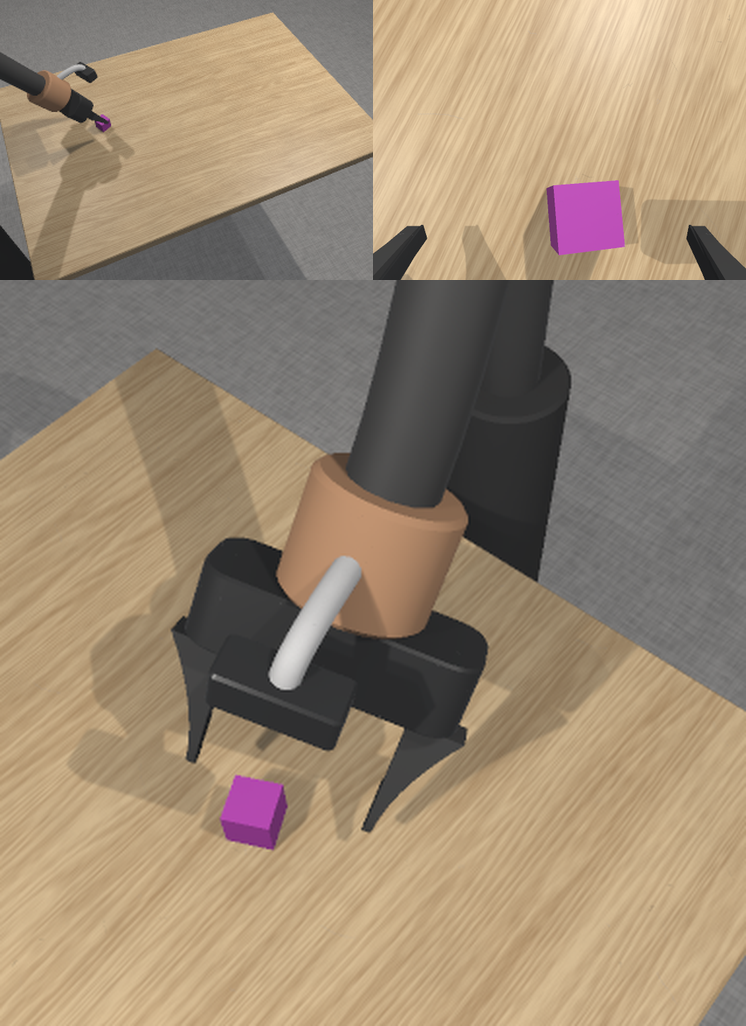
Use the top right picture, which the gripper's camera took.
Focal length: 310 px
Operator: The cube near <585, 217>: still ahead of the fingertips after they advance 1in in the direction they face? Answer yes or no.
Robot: No.
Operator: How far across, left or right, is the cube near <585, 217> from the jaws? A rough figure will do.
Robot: Right: 0.01m.
